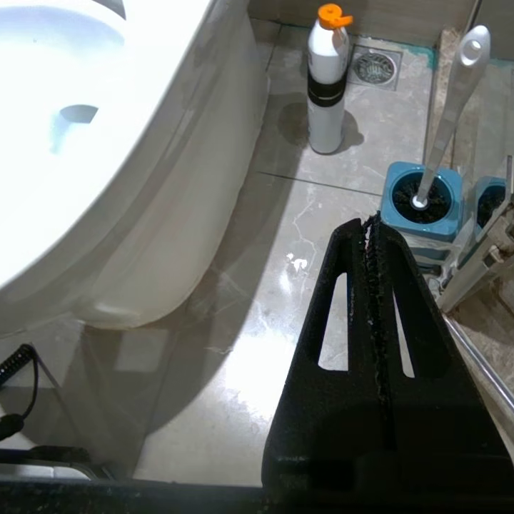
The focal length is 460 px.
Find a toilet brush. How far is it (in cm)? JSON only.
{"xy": [453, 107], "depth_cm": 41.6}
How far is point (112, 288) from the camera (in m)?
0.537
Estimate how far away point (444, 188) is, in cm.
61.3
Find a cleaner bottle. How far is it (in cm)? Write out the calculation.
Location: (326, 86)
Endpoints: (307, 77), (347, 80)
Apparent size = √((347 - 307)² + (80 - 77)²) = 40 px
Physical size ≈ 6.0 cm
Depth = focal length · physical size / apparent size = 460 · 6.0 / 40 = 69.0 cm
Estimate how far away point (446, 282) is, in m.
0.622
